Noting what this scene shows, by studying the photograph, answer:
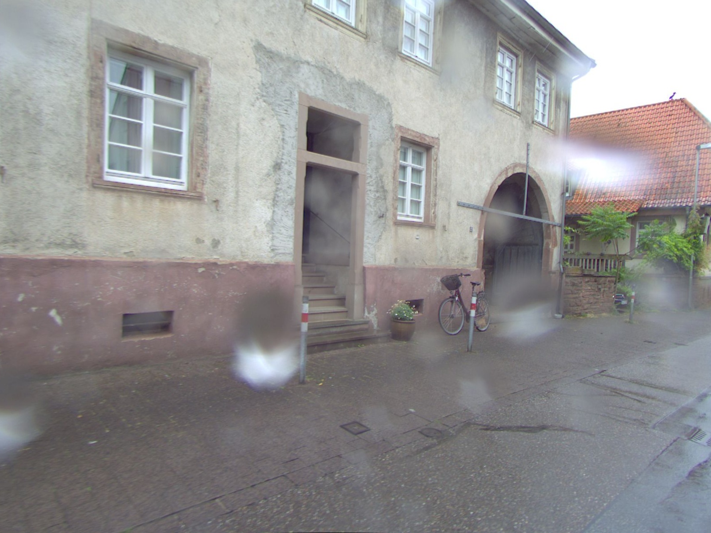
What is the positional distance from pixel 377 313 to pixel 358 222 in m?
1.59

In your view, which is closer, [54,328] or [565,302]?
[54,328]

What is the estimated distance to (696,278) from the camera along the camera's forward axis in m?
20.2

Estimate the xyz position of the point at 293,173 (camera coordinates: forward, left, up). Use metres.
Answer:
(6.44, 0.93, 1.32)

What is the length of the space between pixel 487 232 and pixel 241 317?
34.1ft

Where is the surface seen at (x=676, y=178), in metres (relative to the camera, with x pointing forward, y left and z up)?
(20.49, -14.39, 3.81)

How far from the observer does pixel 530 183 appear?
40.4ft

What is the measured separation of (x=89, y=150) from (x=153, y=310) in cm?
189

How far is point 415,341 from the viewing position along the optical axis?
7.82 m

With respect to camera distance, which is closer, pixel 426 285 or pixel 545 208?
pixel 426 285

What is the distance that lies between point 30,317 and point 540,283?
40.2 ft

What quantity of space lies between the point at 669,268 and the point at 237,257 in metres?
19.6

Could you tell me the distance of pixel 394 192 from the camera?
8.14 meters

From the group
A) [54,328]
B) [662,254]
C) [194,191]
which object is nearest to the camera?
[54,328]

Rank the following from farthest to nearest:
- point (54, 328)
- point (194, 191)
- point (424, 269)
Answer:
point (424, 269) → point (194, 191) → point (54, 328)

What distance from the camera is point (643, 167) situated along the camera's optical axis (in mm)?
21687

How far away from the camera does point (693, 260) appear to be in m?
18.8

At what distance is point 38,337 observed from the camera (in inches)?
168

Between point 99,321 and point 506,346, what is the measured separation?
240 inches

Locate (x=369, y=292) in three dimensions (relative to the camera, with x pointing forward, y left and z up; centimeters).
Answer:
(767, -24, -43)

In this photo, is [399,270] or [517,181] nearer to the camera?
[399,270]

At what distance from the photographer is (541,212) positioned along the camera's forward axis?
42.1ft

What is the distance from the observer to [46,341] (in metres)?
4.33
